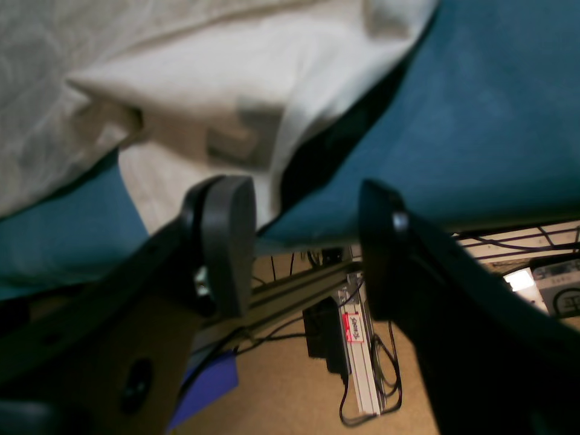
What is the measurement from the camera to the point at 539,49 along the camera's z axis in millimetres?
94

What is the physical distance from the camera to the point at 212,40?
150mm

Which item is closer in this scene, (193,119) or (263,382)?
(193,119)

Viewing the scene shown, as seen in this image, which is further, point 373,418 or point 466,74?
point 373,418

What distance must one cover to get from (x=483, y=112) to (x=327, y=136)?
0.05 m

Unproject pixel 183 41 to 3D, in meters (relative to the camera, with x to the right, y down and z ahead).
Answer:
(-0.050, -0.082, 0.157)

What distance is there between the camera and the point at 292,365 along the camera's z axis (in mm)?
1058

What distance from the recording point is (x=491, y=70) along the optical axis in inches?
3.98

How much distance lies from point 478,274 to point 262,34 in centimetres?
12.5

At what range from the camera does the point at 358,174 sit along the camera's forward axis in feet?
0.42

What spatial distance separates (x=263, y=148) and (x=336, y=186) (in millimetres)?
38

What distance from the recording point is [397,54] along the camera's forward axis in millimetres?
108

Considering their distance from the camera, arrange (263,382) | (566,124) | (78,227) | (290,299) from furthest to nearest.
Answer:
(263,382) → (290,299) → (78,227) → (566,124)

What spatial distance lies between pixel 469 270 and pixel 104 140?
20.8 cm

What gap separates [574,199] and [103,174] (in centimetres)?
23.6

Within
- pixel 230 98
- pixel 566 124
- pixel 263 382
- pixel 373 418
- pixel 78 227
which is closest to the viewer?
pixel 566 124

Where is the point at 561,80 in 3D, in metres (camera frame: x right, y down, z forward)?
(0.078, -0.040, 0.092)

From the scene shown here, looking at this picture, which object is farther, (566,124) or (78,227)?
(78,227)

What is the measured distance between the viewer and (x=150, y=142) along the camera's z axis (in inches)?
7.30

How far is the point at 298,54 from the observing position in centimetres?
12.8

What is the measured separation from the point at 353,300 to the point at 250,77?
786mm

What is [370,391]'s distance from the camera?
0.84 meters

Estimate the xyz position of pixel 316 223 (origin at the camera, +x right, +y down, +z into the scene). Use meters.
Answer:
(0.011, 0.003, 0.139)
